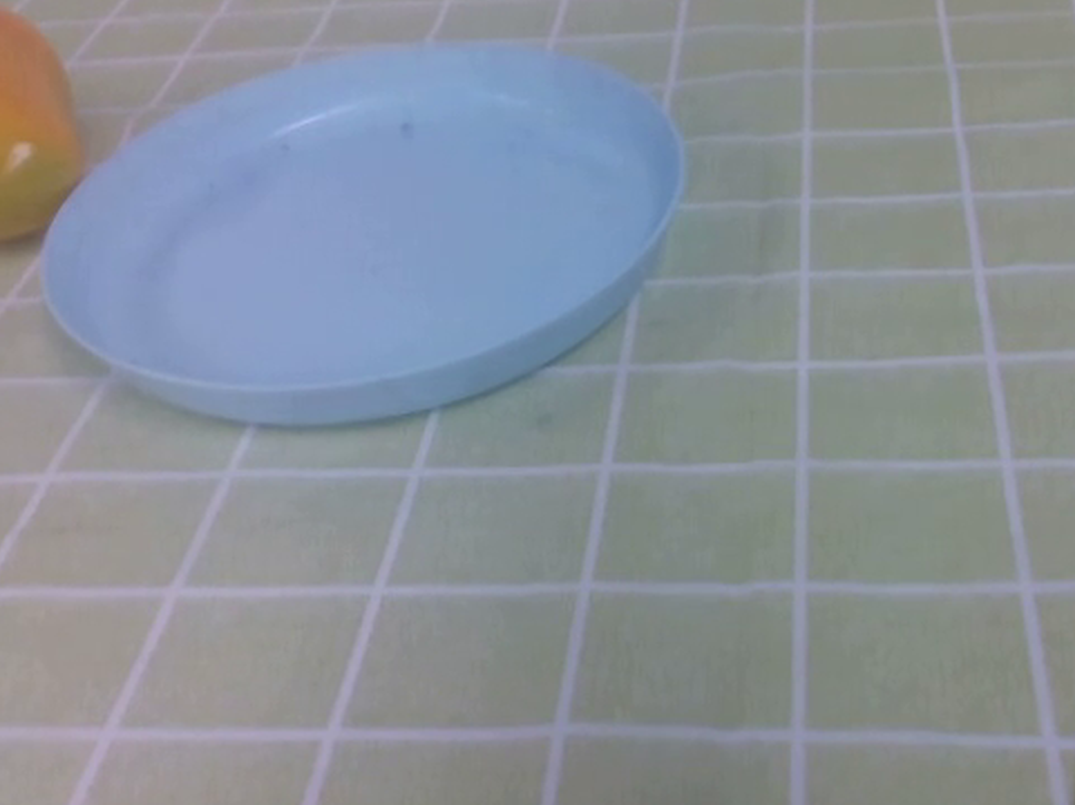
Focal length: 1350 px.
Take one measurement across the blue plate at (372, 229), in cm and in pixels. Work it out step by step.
Real size: about 19.1 cm
Edge pixels: (45, 301), (685, 173)
Size in the image = sqrt((685 - 45)^2 + (301 - 173)^2) = 653 px
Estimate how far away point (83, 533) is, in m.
0.345
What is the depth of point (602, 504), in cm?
33.6
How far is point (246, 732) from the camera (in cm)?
29.3
